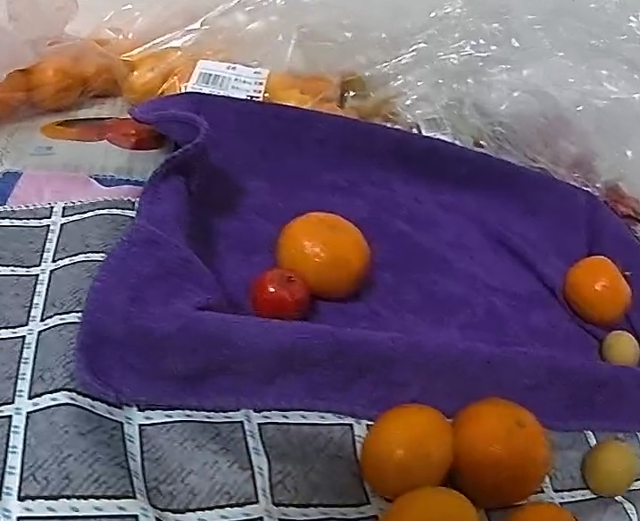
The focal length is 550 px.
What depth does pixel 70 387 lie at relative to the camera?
0.550 feet

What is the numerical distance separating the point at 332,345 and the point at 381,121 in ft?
0.844

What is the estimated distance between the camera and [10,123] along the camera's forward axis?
324mm

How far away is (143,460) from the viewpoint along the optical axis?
165 millimetres

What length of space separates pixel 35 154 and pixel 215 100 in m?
0.113

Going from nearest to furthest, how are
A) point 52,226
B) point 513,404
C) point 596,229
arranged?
point 513,404 < point 52,226 < point 596,229

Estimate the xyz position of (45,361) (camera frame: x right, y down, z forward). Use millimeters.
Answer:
(-97, 31, 175)

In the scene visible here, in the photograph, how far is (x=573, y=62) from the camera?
375mm

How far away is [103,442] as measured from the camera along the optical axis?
0.158m

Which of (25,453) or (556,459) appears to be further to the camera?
(556,459)

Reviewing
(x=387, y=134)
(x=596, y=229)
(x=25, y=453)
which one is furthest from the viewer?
(x=596, y=229)

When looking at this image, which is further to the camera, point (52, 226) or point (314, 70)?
point (314, 70)

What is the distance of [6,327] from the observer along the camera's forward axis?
18.9cm

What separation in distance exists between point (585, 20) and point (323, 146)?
21.8 cm

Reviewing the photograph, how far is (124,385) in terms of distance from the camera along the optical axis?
174 mm

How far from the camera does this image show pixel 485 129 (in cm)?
40.9

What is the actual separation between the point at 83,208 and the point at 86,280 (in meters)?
0.064

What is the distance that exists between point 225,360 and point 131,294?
0.125 feet

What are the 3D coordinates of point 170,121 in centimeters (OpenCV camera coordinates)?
(-7.4, -7.4, 26.9)

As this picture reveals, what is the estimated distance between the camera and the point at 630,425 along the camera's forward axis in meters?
0.248

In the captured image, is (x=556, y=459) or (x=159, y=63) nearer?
(x=556, y=459)

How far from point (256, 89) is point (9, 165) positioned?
173 millimetres

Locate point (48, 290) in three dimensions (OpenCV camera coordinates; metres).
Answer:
(-0.111, 0.008, 0.208)
